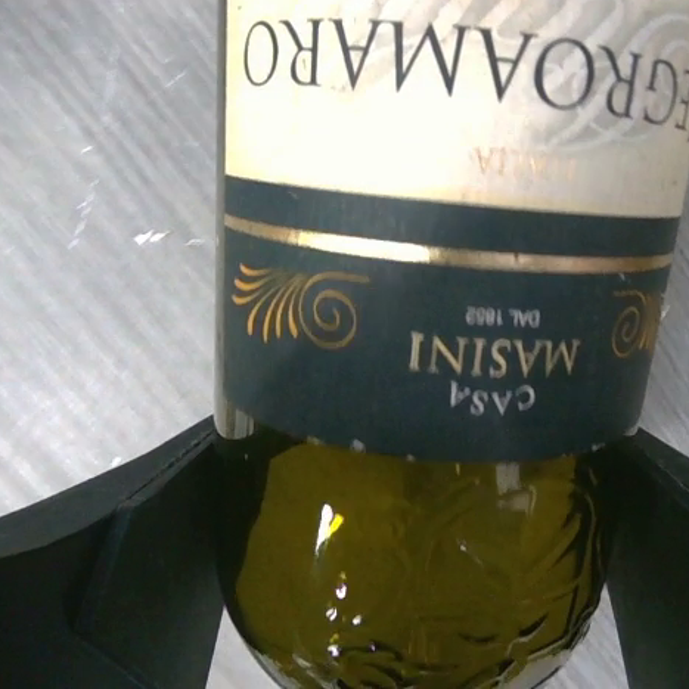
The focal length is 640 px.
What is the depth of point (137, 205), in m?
0.163
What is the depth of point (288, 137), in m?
0.075
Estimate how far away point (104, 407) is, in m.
0.186
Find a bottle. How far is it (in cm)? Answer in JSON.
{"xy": [461, 114], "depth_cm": 7.0}
